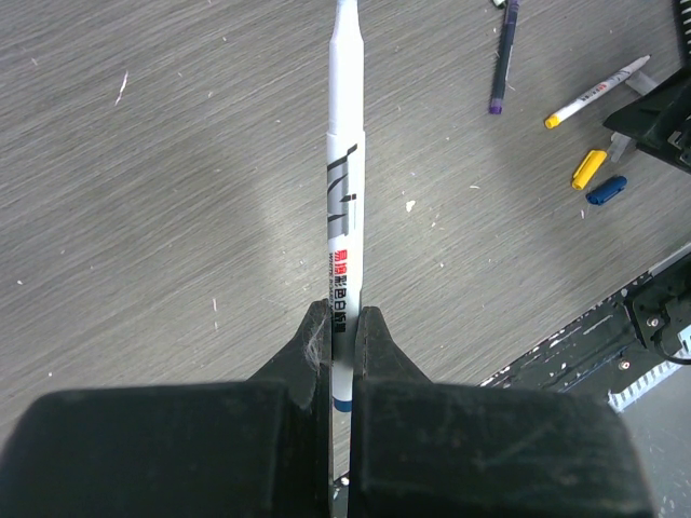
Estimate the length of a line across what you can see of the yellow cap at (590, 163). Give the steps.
True size ≈ 4.3 cm
Endpoints: (574, 187), (601, 150)
Size in the image = √((601 - 574)² + (187 - 150)²) = 46 px
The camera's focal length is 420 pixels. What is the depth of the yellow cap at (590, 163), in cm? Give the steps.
Distance from the camera = focal length × true size / size in the image = 420 × 4.3 / 46 = 39.3 cm
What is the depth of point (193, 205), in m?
0.326
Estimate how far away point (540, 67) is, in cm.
38.2
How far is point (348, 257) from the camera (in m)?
0.119
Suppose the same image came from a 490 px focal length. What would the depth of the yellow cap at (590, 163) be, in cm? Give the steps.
Distance from the camera = focal length × true size / size in the image = 490 × 4.3 / 46 = 45.8 cm
